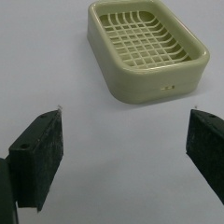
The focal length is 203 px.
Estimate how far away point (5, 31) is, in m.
0.232
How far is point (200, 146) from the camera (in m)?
0.091
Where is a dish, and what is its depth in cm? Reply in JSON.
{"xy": [147, 49], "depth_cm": 20.1}
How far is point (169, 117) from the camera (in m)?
0.167
